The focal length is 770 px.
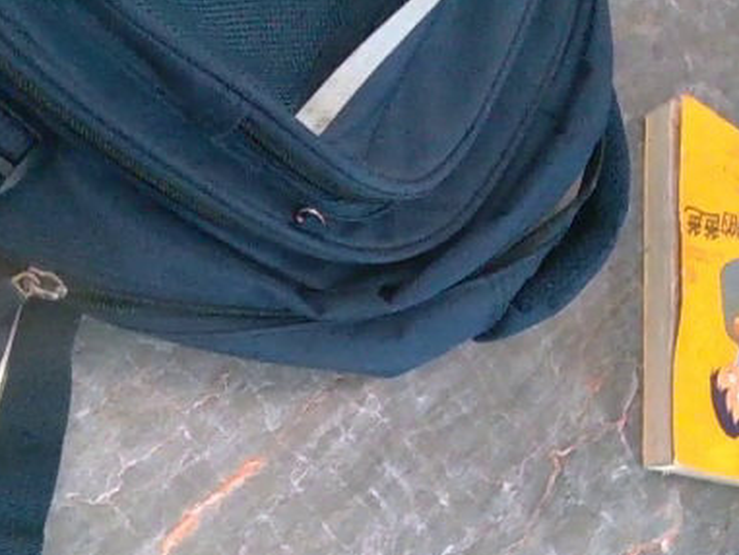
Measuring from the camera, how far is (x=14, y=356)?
257 mm

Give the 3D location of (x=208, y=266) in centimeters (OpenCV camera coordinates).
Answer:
(-5.0, -0.3, 23.7)

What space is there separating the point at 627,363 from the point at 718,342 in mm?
55

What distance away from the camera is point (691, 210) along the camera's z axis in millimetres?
435

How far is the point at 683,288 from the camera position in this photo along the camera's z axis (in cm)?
41.7

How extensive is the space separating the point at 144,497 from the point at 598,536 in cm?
22.3

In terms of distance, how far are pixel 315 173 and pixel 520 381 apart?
18.7 centimetres

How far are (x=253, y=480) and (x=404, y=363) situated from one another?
0.247 feet

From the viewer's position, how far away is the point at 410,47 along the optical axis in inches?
10.14

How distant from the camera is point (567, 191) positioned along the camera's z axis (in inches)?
13.22

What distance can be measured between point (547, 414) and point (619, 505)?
61mm

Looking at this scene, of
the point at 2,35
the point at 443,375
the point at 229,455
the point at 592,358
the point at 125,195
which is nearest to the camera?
the point at 2,35

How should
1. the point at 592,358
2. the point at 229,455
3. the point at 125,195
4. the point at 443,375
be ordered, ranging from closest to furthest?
the point at 125,195 < the point at 229,455 < the point at 443,375 < the point at 592,358

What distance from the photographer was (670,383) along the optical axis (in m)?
0.399

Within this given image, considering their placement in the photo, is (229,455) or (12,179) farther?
(229,455)

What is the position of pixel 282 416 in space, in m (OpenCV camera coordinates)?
(-0.036, 0.057, 0.307)

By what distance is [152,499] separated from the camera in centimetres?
27.3

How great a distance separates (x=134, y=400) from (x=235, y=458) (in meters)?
0.046

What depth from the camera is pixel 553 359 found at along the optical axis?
1.265 ft

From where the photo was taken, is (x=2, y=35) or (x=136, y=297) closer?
(x=2, y=35)

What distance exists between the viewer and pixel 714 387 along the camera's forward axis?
0.413 m

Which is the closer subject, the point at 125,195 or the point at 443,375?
the point at 125,195

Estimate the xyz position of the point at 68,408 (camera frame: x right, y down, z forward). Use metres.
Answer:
(-0.108, 0.047, 0.263)
